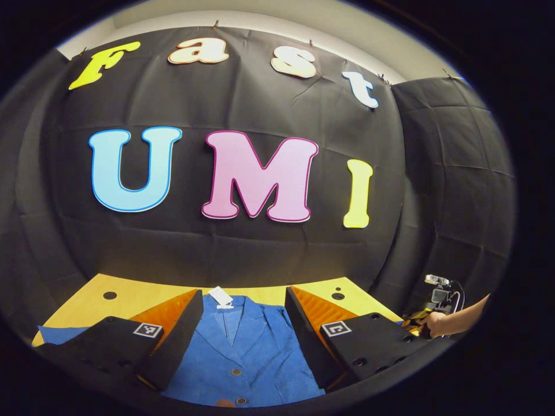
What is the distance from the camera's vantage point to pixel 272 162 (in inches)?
23.80

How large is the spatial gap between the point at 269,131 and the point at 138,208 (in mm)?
530

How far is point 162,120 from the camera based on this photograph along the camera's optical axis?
1.462 feet

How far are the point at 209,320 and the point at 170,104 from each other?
80.8cm

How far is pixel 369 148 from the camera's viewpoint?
76.2 centimetres

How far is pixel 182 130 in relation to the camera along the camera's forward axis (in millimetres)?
480

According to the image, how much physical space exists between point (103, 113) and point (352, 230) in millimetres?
1163

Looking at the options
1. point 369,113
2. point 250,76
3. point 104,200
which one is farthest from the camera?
point 369,113

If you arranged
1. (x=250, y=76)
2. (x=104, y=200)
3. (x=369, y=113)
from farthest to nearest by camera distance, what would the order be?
1. (x=369, y=113)
2. (x=250, y=76)
3. (x=104, y=200)

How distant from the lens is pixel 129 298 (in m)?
0.413

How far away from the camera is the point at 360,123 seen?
721 mm

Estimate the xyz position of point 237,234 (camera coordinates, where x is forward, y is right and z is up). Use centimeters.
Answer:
(63.8, -13.9, -10.9)

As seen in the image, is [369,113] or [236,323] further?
[369,113]

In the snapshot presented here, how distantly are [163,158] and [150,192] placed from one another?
13.3 cm

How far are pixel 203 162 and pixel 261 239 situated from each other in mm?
372

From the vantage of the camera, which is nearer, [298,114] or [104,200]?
[104,200]

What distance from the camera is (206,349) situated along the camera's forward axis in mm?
319

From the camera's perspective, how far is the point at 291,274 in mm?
767

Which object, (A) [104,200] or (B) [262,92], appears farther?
(B) [262,92]

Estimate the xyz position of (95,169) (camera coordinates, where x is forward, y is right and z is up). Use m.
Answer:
(0.372, -0.587, 0.158)

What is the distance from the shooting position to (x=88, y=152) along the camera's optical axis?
0.346 metres

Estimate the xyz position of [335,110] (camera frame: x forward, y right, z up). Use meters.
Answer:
(0.663, 0.268, 0.466)

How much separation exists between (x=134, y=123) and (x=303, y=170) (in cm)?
61.7
